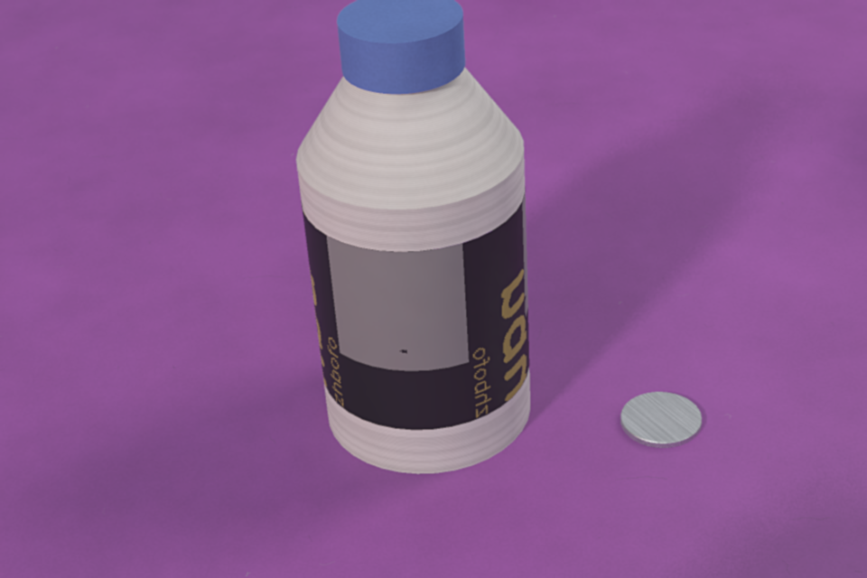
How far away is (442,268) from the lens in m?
0.359

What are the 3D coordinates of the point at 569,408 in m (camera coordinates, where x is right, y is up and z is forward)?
(0.038, -0.033, 0.414)

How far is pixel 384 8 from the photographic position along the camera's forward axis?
0.356 metres

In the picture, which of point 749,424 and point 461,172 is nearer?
point 461,172

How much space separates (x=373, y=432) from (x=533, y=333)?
7.4cm

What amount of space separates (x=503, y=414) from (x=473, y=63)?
0.777ft

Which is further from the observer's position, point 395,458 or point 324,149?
point 395,458

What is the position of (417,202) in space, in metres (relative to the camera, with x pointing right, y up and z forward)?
(-0.004, 0.020, 0.349)

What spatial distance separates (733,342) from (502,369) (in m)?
0.085

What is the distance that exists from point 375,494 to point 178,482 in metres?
0.054

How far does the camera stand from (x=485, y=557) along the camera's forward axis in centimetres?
36.8

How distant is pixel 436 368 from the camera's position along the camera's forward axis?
1.232ft

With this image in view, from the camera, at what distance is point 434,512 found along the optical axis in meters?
0.383

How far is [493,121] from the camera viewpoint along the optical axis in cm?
36.1

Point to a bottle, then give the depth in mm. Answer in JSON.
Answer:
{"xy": [416, 246], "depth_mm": 355}

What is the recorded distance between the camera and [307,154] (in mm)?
365

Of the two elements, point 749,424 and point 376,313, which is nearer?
point 376,313

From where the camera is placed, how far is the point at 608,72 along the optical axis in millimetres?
584
